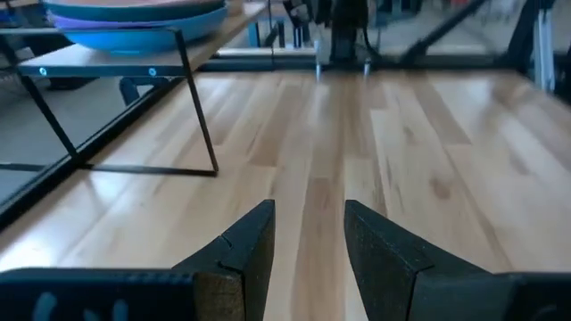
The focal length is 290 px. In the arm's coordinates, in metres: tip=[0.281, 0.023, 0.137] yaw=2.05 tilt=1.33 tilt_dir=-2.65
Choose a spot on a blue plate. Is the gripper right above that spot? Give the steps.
Blue plate: at (137, 43)
Going straight down, the gripper lands: below the picture
Error right in the picture ≈ -0.159 m
Error up in the picture ≈ 0.227 m
Picture right, in the arm's axes = (cos(yaw), sin(yaw)) = (cos(2.05), sin(2.05)) = (-0.461, 0.887)
Picture up, in the arm's axes = (-sin(yaw), cos(yaw)) = (-0.887, -0.461)
Move = error right · picture right + error up · picture up = -0.159 · (-0.461, 0.887) + 0.227 · (-0.887, -0.461) = (-0.128, -0.246) m
Goal = tip + move = (0.281, 0.023) + (-0.128, -0.246) = (0.153, -0.223) m
Length of the move = √((-0.128)² + (-0.246)²) = 0.277 m
Lined up (within 0.02 m)? 0.277 ≥ 0.02, so no
